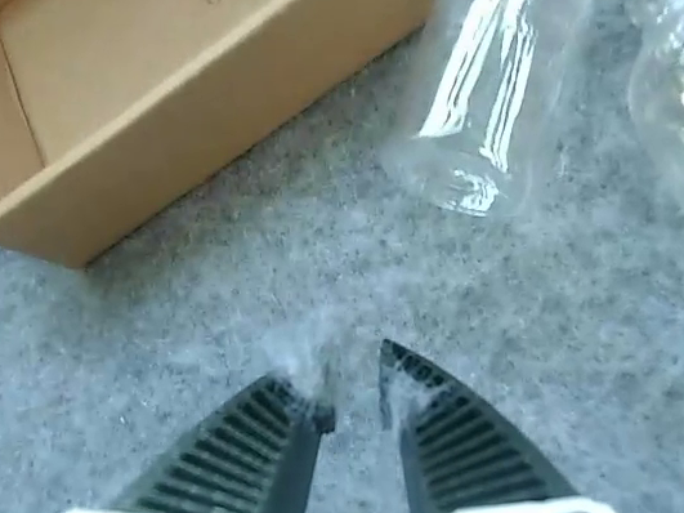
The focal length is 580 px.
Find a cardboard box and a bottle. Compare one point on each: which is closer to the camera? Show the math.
Cardboard box: pixel (106, 80), depth: about 21.6 cm
Bottle: pixel (470, 147), depth: about 16.6 cm
Compare the depths: 16.6 < 21.6
Closer to the camera: bottle
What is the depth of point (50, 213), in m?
0.17
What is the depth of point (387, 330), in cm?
15.9
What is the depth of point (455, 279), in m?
0.16
